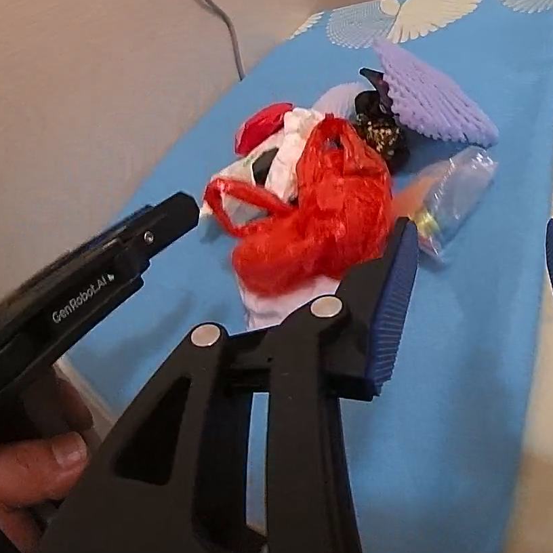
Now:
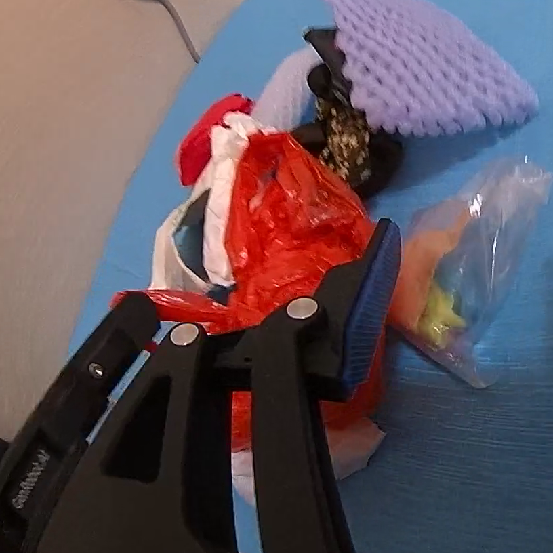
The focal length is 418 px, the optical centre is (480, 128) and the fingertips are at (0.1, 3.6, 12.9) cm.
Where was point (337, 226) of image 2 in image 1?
[372, 173]
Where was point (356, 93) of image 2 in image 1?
[395, 105]
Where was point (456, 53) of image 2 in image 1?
[454, 99]
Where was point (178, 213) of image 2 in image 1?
[240, 162]
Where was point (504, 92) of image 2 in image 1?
[479, 124]
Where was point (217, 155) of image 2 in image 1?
[288, 128]
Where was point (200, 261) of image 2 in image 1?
[262, 188]
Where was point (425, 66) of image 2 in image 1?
[436, 101]
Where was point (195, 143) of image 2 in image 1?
[260, 123]
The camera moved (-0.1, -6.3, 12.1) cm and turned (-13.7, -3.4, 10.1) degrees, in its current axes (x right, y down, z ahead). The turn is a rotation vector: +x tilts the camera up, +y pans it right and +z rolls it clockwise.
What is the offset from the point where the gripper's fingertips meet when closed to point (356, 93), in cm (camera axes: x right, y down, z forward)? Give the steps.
In image 1: (395, 105)
Lens distortion: small
With the camera's turn undone = (395, 105) rotated by (13.7, 3.4, -10.1) degrees = (406, 17)
Shift in y = 17 - 93 = -76 px
Pixels from centre = 17 - 128 = -111 px
Depth = (focal length × move down - pixels from centre × move ahead) / shift = (418 × (-6.3) - (-111) × 12.1) / (-76) = (-2633.4 - (-1343.1)) / (-76) = -1290.3 / (-76) = 17.0 cm
Right of the camera ≈ -5.2 cm
Down from the camera ≈ -1.5 cm
Offset = (right, down, depth) - fingertips = (-5.2, -1.5, 17.0) - (0.1, 3.6, 12.9) = (-5.3, -5.1, 4.1) cm
Would closing now pinch that exact spot? no
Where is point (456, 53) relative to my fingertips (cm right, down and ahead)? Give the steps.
In image 1: (454, 99)
Lens distortion: small
With the camera's turn undone = (454, 99) rotated by (13.7, 3.4, -10.1) degrees = (464, -1)
Shift in y = -1 - 53 = -54 px
Pixels from centre = -1 - 128 = -129 px
Depth = (focal length × move down - pixels from centre × move ahead) / shift = (418 × (-6.3) - (-129) × 12.1) / (-54) = (-2633.4 - (-1560.9)) / (-54) = -1072.5 / (-54) = 19.9 cm
Right of the camera = (x - centre x) × depth / focal length = (456 - 480) × 19.9 / 418 = -1.1 cm
Down from the camera = (y - centre y) × depth / focal length = (53 - 128) × 19.9 / 418 = -3.6 cm
Offset = (right, down, depth) - fingertips = (-1.1, -3.6, 19.9) - (0.1, 3.6, 12.9) = (-1.2, -7.2, 7.0) cm
Would closing now pinch that exact spot? no
